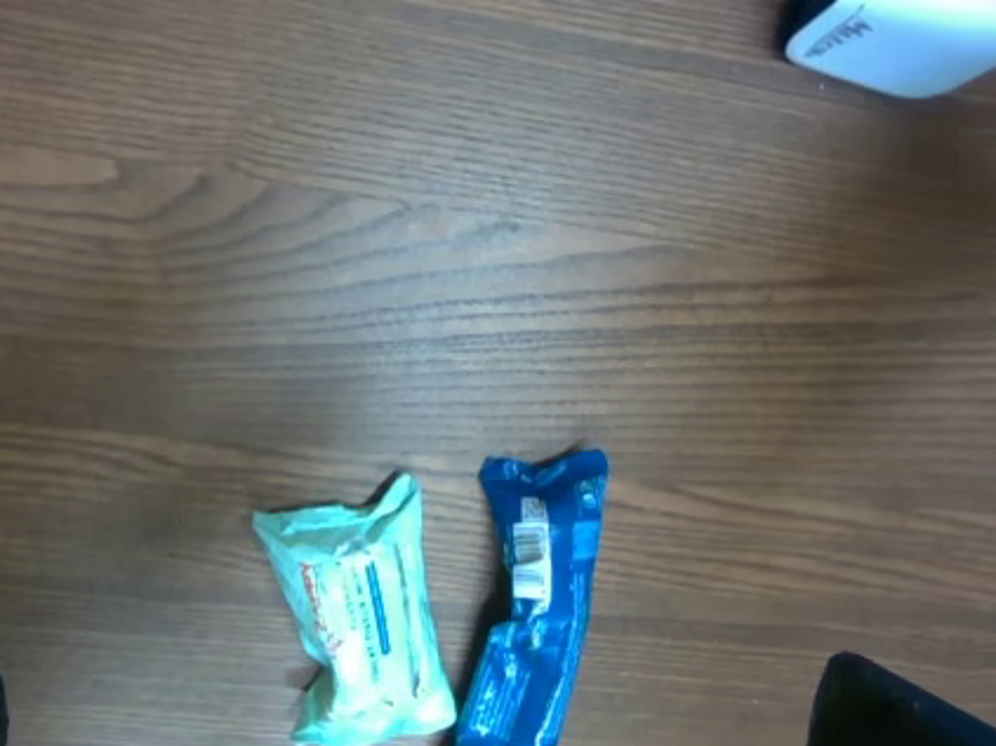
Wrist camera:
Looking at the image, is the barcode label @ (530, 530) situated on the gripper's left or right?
right
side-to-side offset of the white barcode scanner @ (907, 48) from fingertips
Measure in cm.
right: 23.0cm
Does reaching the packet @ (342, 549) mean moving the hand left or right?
left
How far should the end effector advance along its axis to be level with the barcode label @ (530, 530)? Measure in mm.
232mm
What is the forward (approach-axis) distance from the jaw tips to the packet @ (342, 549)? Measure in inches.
8.5in
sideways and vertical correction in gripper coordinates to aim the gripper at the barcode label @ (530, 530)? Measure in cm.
right: 6.3cm, down: 13.1cm
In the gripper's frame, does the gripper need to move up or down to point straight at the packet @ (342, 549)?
down
